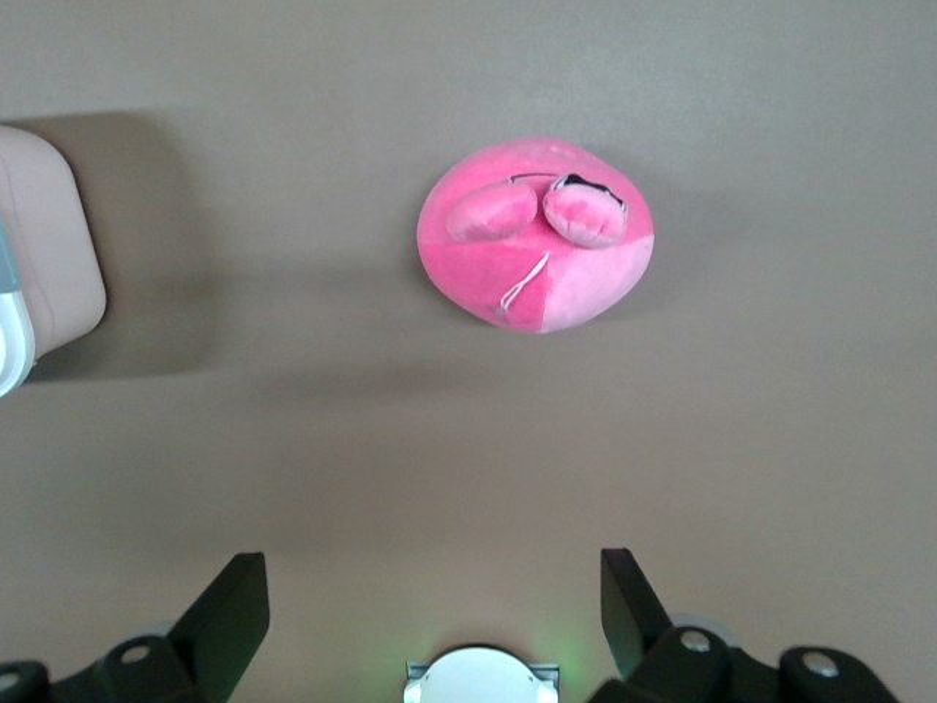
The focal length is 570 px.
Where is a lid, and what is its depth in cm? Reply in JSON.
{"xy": [18, 343], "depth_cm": 43.0}
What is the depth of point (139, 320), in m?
0.57
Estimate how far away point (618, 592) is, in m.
0.13
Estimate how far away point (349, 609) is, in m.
0.67
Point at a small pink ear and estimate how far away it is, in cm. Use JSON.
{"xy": [495, 211], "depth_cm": 34.2}
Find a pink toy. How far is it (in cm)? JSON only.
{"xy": [535, 235], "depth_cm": 38.0}
